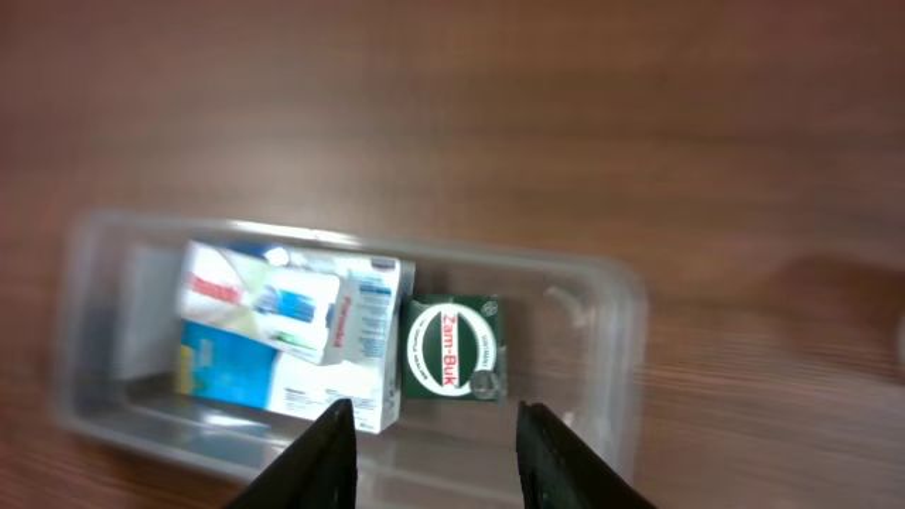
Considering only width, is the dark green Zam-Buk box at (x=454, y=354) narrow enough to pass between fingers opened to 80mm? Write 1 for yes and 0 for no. 1
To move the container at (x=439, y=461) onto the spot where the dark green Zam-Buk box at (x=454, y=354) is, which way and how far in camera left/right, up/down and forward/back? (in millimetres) 10mm to the right / 80mm up / 29mm back
